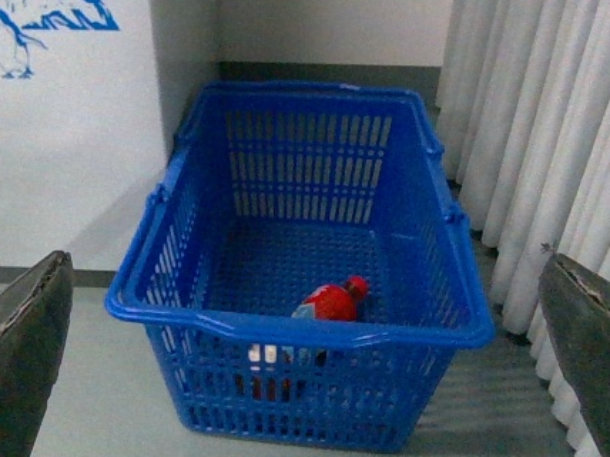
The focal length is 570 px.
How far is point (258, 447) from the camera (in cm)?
65.3
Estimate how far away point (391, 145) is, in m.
0.871
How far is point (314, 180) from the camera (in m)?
0.936
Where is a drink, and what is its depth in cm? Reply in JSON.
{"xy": [329, 301], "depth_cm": 75.4}
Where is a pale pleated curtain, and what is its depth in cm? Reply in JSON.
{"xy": [597, 54], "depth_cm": 55.6}
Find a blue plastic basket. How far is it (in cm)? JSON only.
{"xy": [307, 155], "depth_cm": 91.5}
